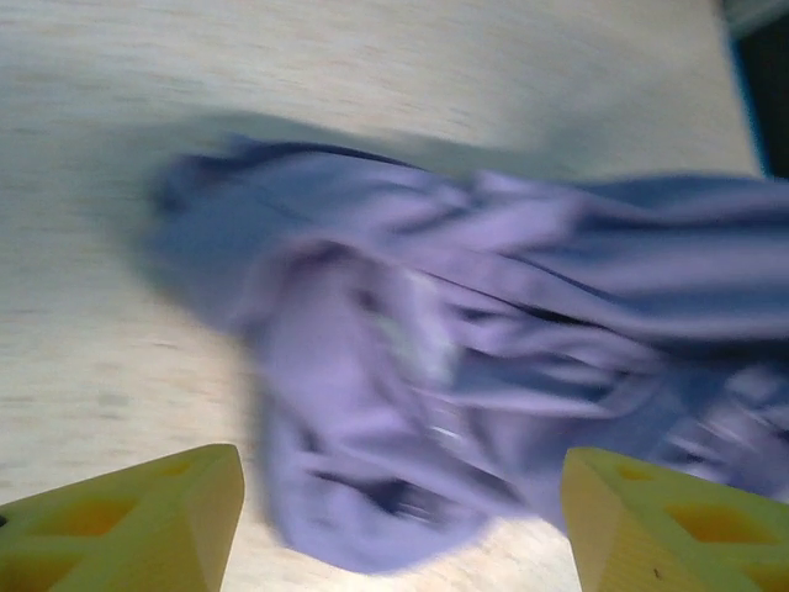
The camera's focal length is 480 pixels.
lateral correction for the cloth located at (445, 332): right
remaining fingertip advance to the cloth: 4.5 inches
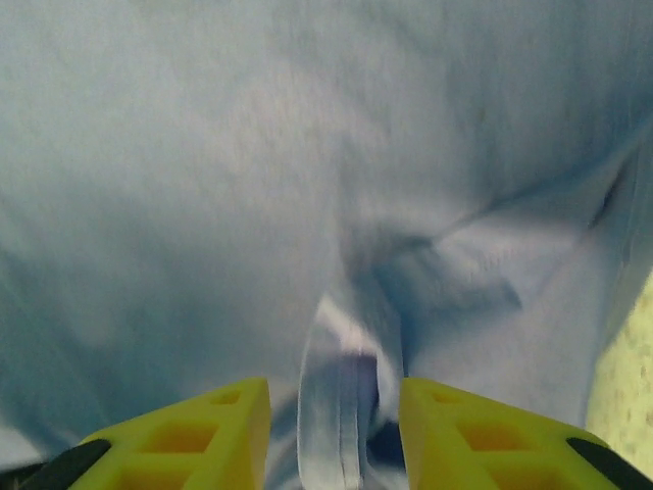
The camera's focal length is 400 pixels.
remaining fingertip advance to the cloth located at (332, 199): 4.4 inches
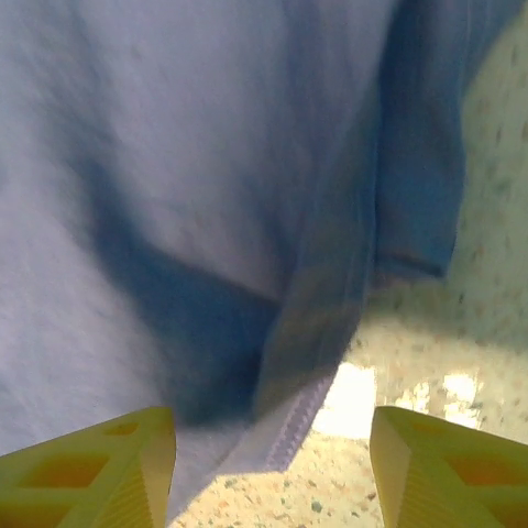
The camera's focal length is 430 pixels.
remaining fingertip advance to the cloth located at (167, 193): 1.9 inches
